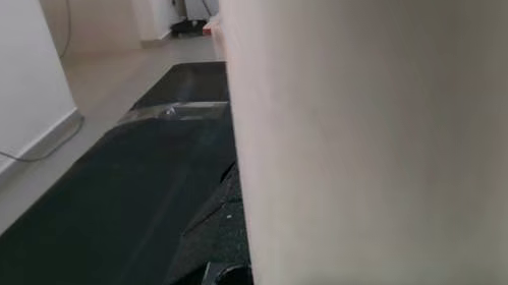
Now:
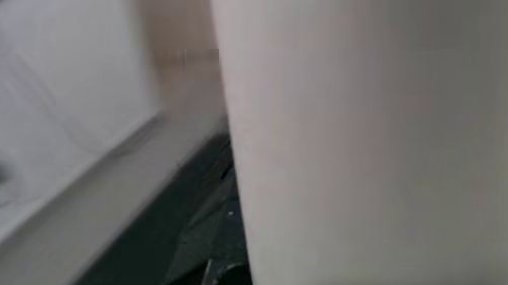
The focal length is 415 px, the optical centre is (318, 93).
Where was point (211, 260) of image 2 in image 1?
on the gripper
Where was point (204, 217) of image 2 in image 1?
on the gripper
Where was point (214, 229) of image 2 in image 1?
on the gripper
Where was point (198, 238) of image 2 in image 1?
on the gripper
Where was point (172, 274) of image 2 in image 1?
on the gripper
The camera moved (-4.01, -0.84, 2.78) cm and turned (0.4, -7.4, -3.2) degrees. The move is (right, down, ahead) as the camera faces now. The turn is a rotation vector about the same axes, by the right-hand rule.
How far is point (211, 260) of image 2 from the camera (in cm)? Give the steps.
Match in image 1: it moves with the camera, so can't triangulate
Depth ≈ 6.0 cm
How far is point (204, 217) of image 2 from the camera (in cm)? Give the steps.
Match in image 1: it moves with the camera, so can't triangulate
Depth ≈ 6.7 cm
